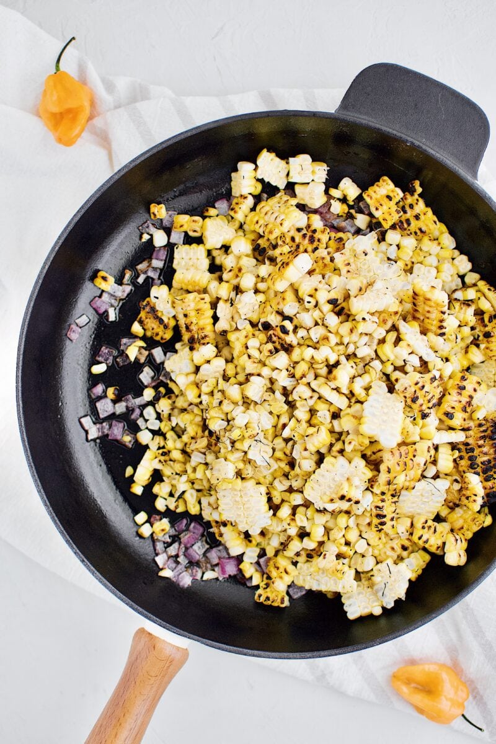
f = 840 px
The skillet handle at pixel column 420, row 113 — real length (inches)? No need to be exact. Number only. 3
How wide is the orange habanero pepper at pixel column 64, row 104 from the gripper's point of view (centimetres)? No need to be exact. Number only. 3
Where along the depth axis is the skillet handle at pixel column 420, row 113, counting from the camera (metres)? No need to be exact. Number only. 0.45
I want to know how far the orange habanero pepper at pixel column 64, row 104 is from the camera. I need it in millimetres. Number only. 490
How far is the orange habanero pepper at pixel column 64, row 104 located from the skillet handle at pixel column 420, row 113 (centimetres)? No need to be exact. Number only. 20
